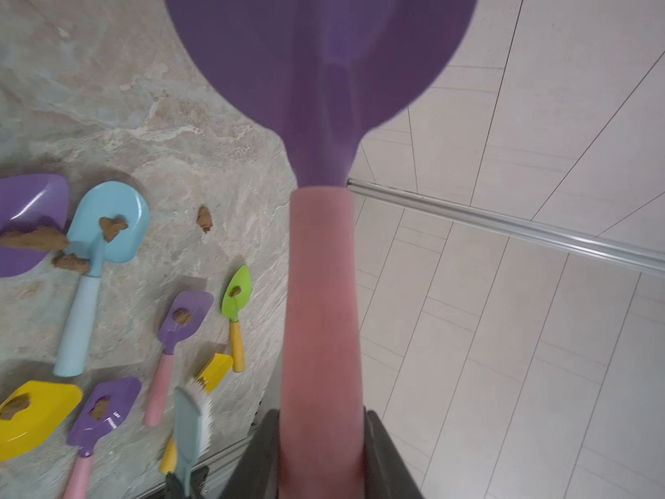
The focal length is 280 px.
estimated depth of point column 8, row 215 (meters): 0.227
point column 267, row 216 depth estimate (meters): 0.542
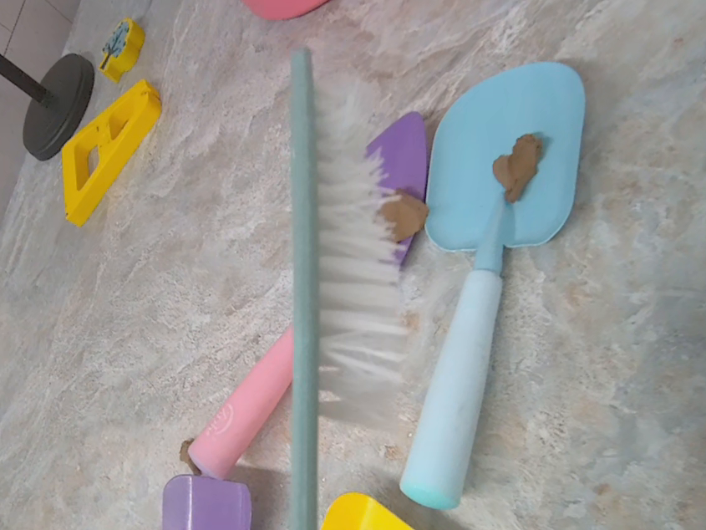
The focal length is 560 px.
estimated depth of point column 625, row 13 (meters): 0.312
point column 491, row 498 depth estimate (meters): 0.240
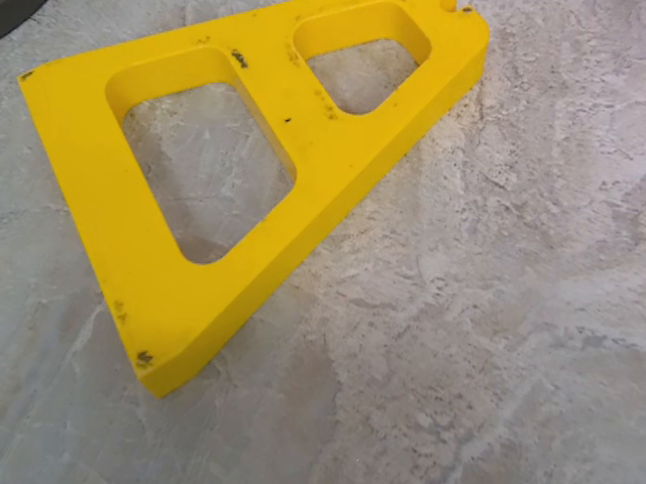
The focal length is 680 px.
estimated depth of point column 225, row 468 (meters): 0.161
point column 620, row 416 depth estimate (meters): 0.155
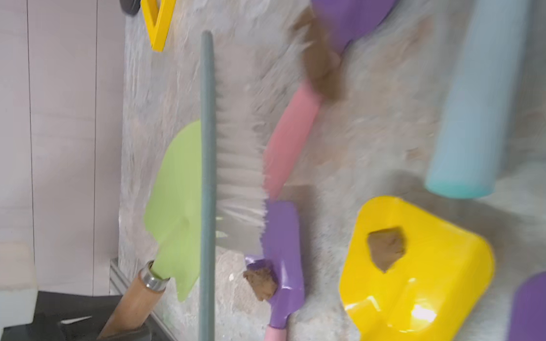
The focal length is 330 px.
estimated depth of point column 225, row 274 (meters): 0.355
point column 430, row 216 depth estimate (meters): 0.187
